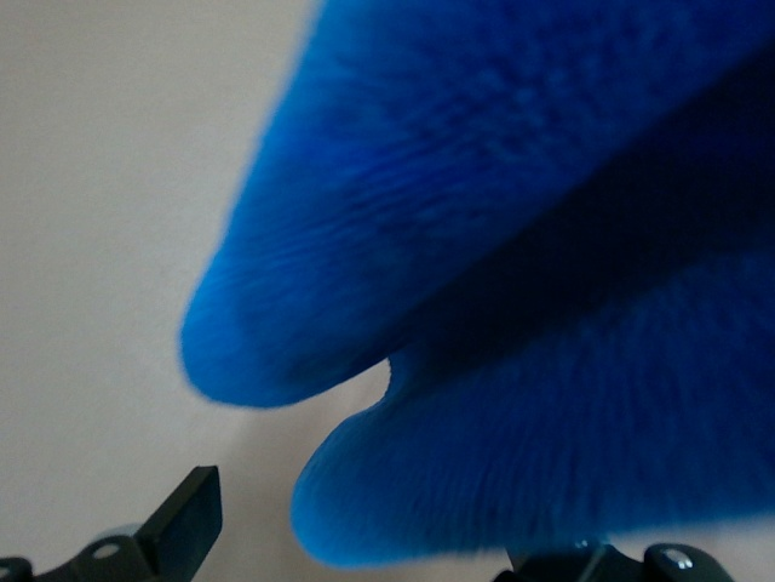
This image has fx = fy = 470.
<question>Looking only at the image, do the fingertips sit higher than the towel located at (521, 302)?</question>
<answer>No</answer>
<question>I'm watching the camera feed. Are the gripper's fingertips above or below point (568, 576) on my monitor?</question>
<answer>Above</answer>
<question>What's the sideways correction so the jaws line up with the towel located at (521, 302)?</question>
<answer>Right 3.9cm</answer>
